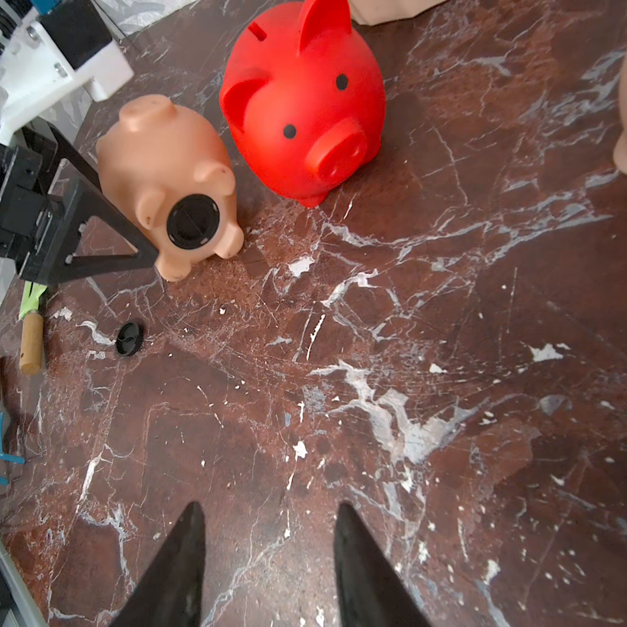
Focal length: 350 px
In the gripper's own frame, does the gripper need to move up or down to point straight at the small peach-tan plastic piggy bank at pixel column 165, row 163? up
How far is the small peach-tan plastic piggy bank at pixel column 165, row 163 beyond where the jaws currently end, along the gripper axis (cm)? 20.9cm
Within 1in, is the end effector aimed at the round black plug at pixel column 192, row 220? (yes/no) no
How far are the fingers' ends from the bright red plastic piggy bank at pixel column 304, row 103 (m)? 0.193m
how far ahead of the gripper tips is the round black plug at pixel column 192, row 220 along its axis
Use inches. 8.6in
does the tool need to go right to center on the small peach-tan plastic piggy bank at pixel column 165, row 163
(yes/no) no
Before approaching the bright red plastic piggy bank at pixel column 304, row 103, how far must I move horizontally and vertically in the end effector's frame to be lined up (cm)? right 2.0cm; up 9.9cm
